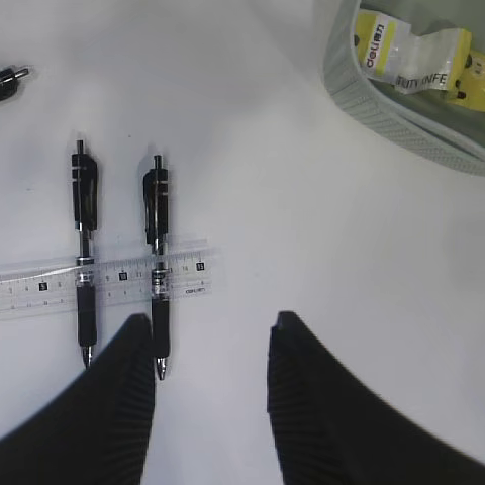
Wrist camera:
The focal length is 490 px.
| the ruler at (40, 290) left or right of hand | left |
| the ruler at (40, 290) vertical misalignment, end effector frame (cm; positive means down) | 9.8 |
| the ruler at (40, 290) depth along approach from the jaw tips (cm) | 17.5 |
